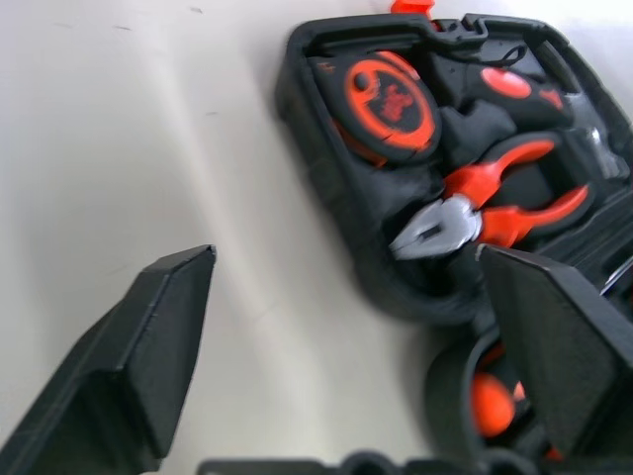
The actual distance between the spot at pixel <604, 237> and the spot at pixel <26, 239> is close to 26 cm.
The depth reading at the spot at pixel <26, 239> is 12 cm.
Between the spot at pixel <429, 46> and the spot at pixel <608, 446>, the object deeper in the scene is the spot at pixel <429, 46>.
